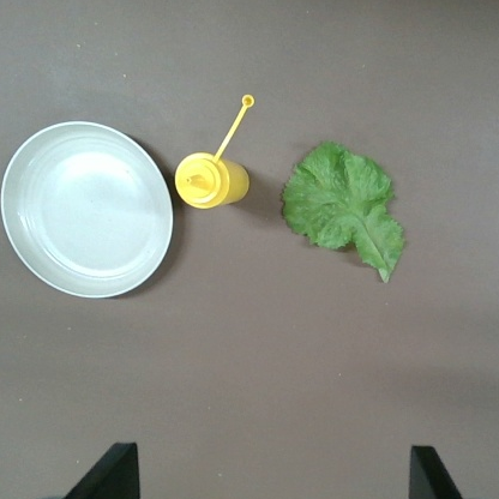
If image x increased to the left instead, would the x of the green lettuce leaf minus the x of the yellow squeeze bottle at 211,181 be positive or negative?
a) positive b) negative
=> b
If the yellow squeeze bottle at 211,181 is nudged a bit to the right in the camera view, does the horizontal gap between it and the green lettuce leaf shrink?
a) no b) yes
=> b
